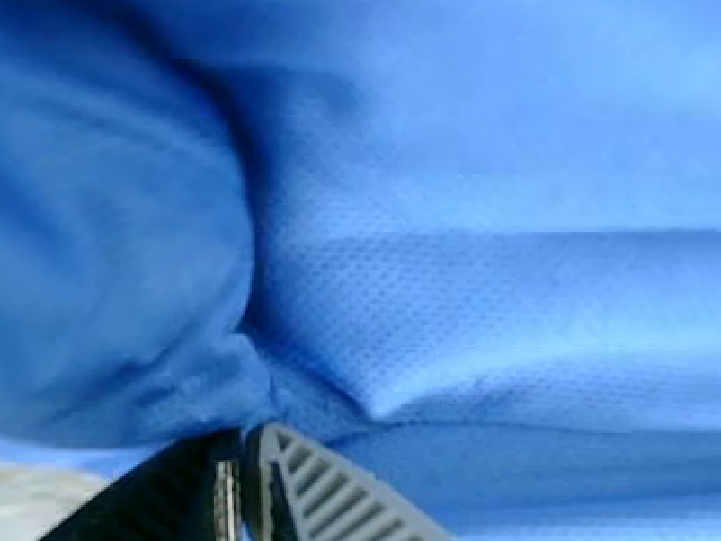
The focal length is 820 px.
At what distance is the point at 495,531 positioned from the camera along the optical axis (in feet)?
0.468

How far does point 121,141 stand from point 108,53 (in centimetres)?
1.2

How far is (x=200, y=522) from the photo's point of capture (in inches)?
4.28

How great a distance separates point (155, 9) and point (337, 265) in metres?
0.046

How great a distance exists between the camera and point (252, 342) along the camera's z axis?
5.25 inches

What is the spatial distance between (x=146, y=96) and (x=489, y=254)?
0.058 m

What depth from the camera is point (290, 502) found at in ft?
0.347

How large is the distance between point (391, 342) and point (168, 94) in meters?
0.052

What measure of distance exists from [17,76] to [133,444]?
0.059m

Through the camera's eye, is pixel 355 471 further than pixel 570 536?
No

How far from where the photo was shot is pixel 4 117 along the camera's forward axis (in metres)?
0.109

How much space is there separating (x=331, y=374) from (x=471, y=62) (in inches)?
2.10

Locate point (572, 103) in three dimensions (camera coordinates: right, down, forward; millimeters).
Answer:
(31, -24, 126)

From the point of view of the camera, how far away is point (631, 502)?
14.9cm

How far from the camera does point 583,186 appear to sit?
0.133 metres

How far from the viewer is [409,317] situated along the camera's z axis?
131 mm

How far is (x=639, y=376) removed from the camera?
144 millimetres

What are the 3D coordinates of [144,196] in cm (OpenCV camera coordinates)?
(-3.1, -1.1, 11.7)

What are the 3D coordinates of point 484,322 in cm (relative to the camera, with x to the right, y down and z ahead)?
(2.0, 0.8, 13.4)
